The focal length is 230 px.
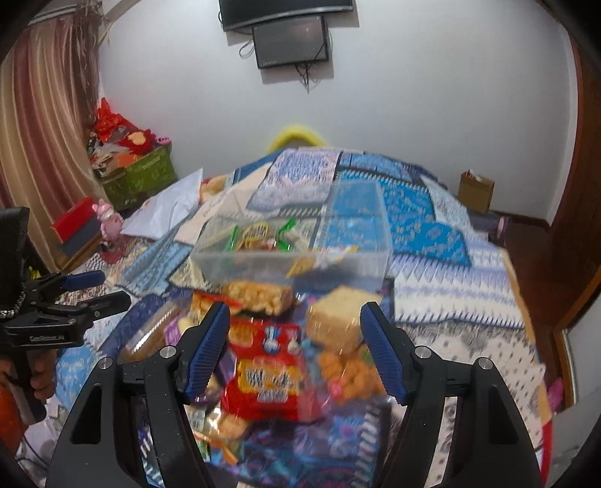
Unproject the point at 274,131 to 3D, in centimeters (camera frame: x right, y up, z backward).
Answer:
(-12.2, 71.8, -129.7)

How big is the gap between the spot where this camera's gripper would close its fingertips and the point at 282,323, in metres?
0.149

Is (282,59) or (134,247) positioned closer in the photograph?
(134,247)

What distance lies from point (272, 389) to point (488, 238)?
1338mm

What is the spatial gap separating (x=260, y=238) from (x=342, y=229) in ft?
0.445

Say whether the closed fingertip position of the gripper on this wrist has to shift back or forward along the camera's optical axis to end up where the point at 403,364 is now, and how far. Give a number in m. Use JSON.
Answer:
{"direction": "back", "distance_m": 0.063}

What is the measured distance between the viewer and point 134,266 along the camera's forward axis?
0.433 m

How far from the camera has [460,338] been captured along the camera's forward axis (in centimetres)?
19.9

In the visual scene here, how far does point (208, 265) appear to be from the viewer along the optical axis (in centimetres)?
30.3

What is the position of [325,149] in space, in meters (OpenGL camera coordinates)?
(0.090, 0.287, -0.626)

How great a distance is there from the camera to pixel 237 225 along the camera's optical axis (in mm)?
447

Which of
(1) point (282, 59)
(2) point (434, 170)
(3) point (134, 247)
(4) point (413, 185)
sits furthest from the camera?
(2) point (434, 170)

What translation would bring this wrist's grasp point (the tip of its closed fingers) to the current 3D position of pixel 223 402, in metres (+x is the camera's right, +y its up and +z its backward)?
(-0.053, -0.076, -0.009)

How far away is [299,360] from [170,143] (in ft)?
5.949

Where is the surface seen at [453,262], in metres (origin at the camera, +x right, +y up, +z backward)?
(0.248, -0.021, -0.300)

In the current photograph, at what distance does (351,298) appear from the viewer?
243 millimetres

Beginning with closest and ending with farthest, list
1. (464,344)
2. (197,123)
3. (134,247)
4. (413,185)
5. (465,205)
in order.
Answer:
(464,344)
(413,185)
(134,247)
(465,205)
(197,123)

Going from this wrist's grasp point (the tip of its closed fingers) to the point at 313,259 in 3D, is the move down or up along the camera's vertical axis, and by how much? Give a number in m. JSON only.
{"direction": "up", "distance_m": 0.024}

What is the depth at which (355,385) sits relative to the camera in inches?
6.77

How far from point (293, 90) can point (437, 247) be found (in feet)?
3.970

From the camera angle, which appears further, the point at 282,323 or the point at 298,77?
the point at 298,77

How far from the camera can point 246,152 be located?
1424 millimetres

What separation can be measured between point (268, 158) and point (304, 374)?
0.591 metres

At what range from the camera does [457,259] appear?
0.995 feet

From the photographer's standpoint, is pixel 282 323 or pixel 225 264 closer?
pixel 282 323

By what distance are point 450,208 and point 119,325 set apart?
2.315ft

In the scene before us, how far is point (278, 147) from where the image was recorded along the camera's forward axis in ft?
4.394
